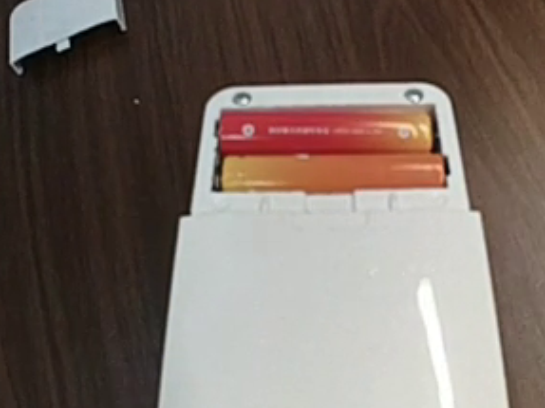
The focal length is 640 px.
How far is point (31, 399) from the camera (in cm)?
20.3
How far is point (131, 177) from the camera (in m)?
0.233
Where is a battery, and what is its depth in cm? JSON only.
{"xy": [392, 169], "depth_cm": 12.1}
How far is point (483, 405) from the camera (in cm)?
9.2
